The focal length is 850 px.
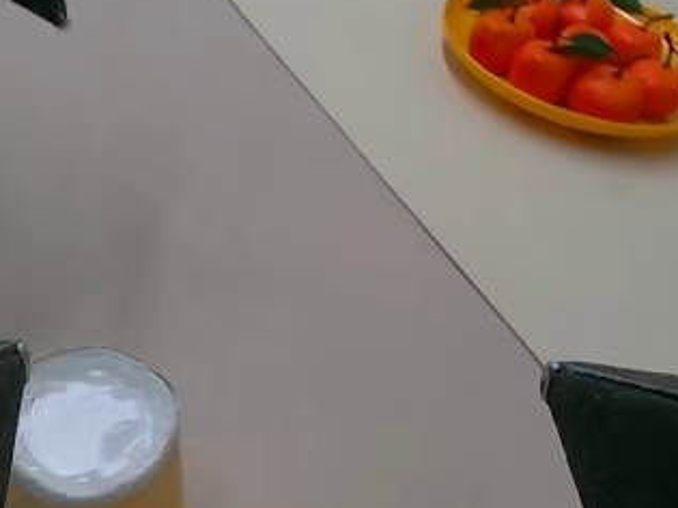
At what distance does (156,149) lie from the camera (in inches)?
17.93

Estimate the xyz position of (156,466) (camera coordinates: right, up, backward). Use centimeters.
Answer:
(-4.9, -5.7, -22.1)

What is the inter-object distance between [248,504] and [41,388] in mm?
107

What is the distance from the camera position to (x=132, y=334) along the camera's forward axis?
1.165ft

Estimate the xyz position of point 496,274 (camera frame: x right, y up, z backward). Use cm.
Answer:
(7.7, -1.1, -44.0)

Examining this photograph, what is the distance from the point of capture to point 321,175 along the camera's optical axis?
0.471 metres

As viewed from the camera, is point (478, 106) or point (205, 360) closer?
point (205, 360)

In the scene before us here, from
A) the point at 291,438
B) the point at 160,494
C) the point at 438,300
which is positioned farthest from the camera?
the point at 438,300

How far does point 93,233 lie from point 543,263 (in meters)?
0.229

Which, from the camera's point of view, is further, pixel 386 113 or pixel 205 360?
pixel 386 113

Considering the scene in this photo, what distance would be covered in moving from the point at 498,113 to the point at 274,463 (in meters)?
0.315

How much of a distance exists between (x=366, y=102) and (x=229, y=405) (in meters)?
0.258

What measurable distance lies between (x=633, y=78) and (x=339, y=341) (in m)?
0.289

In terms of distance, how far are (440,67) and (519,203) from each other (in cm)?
14.2

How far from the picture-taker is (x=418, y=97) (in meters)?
0.555

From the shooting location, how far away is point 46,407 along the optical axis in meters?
0.226

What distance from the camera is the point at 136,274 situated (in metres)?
0.381

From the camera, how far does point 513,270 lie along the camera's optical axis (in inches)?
17.55

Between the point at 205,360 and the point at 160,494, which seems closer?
the point at 160,494

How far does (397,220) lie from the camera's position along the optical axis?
0.457 metres

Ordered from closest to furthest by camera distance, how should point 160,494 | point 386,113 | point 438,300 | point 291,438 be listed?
point 160,494 → point 291,438 → point 438,300 → point 386,113

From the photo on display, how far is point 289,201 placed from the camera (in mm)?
448

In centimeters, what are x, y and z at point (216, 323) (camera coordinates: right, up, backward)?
(-5.4, -3.1, -37.1)
